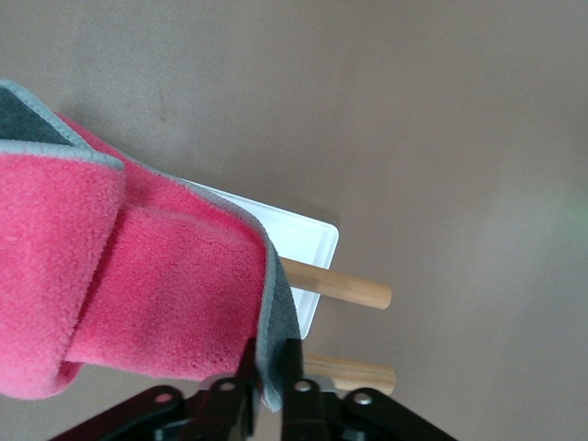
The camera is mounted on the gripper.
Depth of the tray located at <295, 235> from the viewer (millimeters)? ~298 millimeters
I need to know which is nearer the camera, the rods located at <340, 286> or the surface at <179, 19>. The rods located at <340, 286>
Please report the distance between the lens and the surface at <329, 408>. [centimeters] ~11.3 centimeters
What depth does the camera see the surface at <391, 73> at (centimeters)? ~30.9 centimeters
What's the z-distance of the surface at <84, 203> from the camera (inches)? ~5.3 inches
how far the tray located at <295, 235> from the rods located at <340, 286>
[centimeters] ~10.1 centimeters
